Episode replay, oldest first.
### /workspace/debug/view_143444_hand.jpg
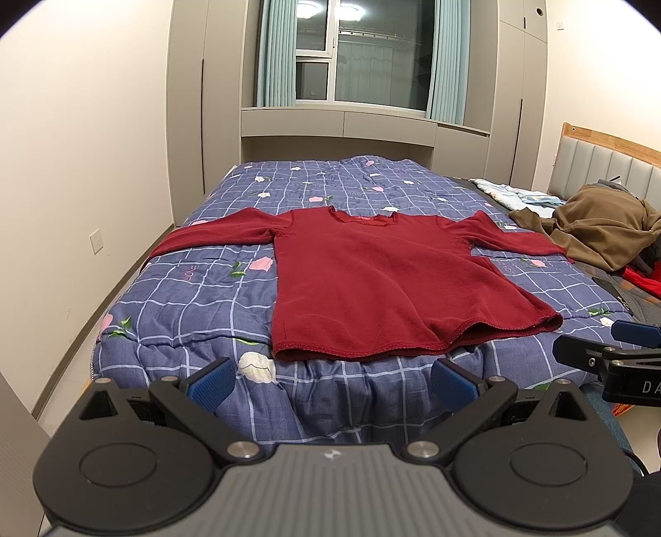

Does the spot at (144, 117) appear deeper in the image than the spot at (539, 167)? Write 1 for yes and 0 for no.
0
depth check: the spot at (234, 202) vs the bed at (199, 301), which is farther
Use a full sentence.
Of the spot at (234, 202) and the bed at (199, 301), the one with the larger depth is the spot at (234, 202).
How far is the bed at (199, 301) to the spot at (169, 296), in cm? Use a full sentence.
The bed at (199, 301) and the spot at (169, 296) sit about 5.1 centimeters from each other.
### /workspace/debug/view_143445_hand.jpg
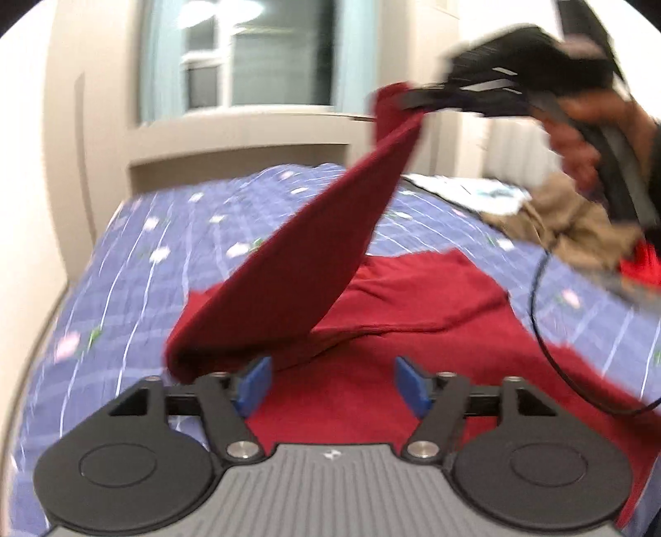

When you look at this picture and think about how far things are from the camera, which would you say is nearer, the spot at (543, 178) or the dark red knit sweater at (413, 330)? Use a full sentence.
Measured from the camera, the closer of the spot at (543, 178) and the dark red knit sweater at (413, 330) is the dark red knit sweater at (413, 330).
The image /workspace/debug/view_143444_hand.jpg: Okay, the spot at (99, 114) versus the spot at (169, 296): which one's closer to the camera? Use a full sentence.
In the comparison between the spot at (99, 114) and the spot at (169, 296), the closer to the camera is the spot at (169, 296).
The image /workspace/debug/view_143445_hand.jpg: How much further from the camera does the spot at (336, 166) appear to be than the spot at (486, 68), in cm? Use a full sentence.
The spot at (336, 166) is farther from the camera than the spot at (486, 68) by 114.5 centimeters.
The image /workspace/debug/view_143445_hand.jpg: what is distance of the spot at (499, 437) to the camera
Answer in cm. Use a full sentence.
As far as I can tell, the spot at (499, 437) is 5.9 centimeters from the camera.
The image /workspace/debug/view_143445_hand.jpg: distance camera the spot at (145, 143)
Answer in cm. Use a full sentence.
Along the camera's viewing axis, the spot at (145, 143) is 129.6 centimeters out.
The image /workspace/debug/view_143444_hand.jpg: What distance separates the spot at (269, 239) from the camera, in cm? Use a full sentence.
The spot at (269, 239) lies at roughly 59.2 centimeters from the camera.
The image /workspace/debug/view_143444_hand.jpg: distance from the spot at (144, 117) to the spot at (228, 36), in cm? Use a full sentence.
The spot at (144, 117) and the spot at (228, 36) are 78.1 centimeters apart.
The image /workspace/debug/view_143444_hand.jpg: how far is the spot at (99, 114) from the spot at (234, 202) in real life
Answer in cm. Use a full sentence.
distance from the spot at (234, 202) to the spot at (99, 114) is roughly 100.7 centimeters
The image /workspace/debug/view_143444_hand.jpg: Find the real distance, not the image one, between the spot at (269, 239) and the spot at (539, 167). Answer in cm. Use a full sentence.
The real-world distance between the spot at (269, 239) and the spot at (539, 167) is approximately 255.4 centimeters.
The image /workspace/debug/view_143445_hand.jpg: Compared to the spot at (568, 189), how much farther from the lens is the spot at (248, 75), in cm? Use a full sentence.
The depth of the spot at (248, 75) exceeds that of the spot at (568, 189) by 118.4 centimeters.
